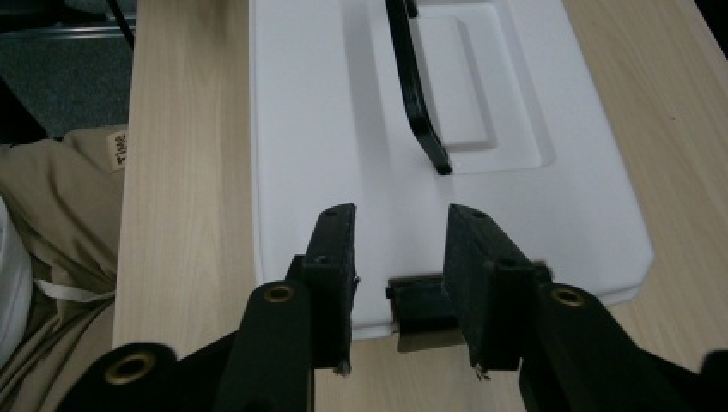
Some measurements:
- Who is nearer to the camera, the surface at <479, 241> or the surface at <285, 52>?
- The surface at <479, 241>
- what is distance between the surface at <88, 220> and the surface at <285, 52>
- 33.5 centimeters
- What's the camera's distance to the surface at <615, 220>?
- 16.8 centimeters
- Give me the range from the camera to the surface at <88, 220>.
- 39.1 centimeters
